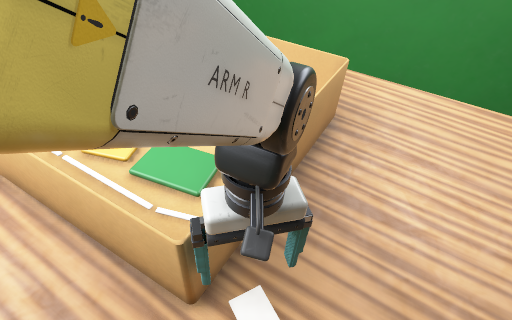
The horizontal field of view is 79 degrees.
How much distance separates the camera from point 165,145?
0.11 m

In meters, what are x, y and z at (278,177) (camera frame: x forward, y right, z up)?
(0.266, 0.019, -0.015)

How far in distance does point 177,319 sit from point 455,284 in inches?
18.98

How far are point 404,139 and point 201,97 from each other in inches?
34.06

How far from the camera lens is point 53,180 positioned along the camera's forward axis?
1.620 ft

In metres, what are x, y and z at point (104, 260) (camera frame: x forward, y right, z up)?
(0.551, -0.269, -0.178)

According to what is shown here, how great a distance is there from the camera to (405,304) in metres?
0.52

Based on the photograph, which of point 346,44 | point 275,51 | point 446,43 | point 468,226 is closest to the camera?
point 275,51

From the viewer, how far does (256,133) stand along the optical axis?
0.18 m

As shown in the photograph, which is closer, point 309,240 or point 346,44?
point 309,240

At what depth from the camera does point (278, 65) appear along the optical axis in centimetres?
17.1

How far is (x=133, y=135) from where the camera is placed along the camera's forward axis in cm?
8.8

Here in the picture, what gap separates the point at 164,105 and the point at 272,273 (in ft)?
1.67

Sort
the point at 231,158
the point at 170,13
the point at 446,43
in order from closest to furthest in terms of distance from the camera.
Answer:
the point at 170,13, the point at 231,158, the point at 446,43

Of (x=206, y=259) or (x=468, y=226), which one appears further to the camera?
(x=468, y=226)

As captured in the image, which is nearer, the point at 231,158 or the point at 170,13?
the point at 170,13

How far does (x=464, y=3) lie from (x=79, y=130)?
228.4 centimetres

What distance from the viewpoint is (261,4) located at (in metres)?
2.41

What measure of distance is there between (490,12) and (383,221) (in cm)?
179.0

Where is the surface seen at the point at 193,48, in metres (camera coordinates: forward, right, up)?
(0.096, -0.019, 0.035)

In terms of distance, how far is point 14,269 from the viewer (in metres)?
0.53

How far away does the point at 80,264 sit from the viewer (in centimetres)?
54.4

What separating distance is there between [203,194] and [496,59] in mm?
2212
